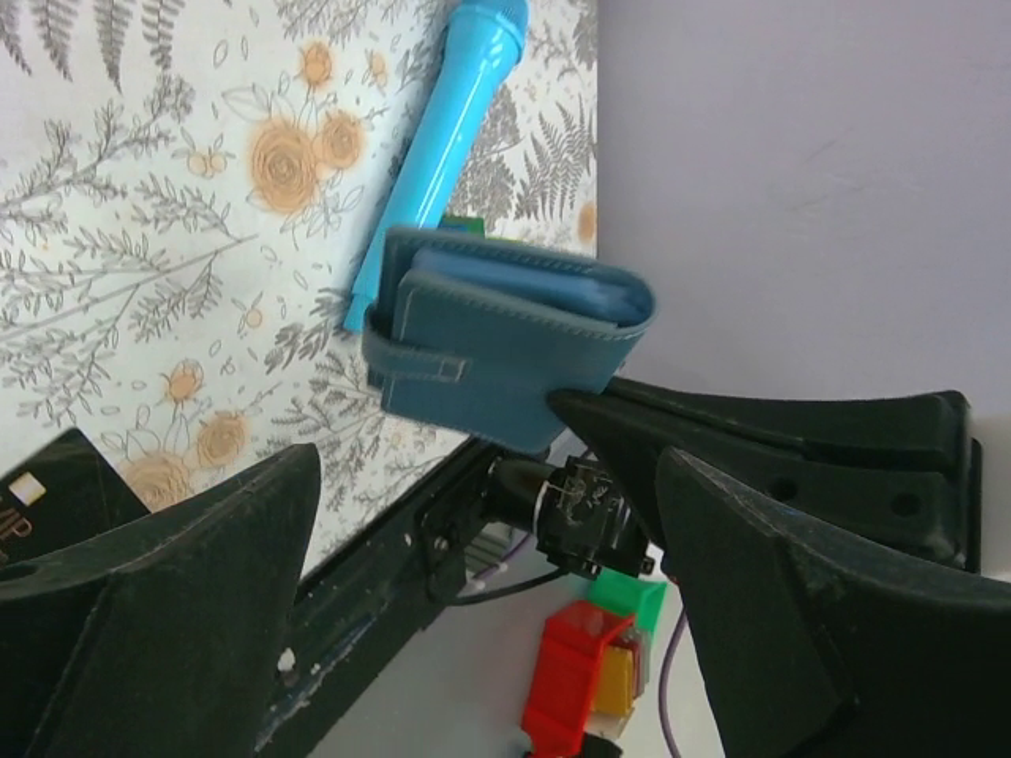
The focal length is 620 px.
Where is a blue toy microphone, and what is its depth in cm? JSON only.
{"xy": [485, 38], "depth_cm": 36.4}
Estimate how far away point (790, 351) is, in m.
0.637
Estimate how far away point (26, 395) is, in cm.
23.5
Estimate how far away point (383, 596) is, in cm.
45.8
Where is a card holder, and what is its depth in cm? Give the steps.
Position in the image: (465, 348)
Opposite edges: (369, 309), (615, 370)
Size in the image = √((615 − 369)² + (370 − 309)²) = 253 px
Real size ≈ 7.8 cm
Distance = focal length × real size ÷ size in the image = 620 × 7.8 ÷ 253 = 19.1 cm
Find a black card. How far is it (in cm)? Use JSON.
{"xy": [65, 496], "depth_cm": 25.5}
